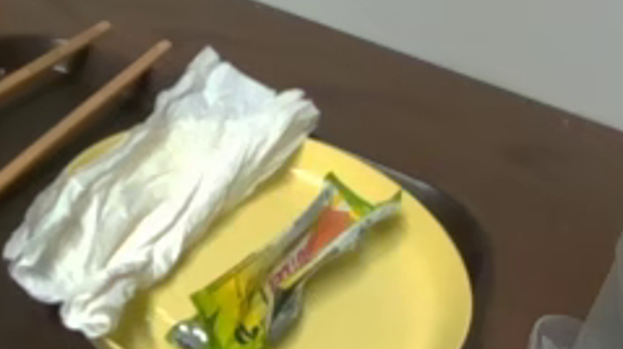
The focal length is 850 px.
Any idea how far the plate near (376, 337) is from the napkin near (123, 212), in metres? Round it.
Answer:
0.12 m.
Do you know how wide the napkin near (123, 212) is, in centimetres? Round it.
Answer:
5 cm.
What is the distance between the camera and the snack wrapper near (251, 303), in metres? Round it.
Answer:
0.33 m.
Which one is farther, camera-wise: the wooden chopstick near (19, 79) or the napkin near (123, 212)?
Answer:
The wooden chopstick.
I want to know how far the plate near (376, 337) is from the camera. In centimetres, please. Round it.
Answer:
35 cm.
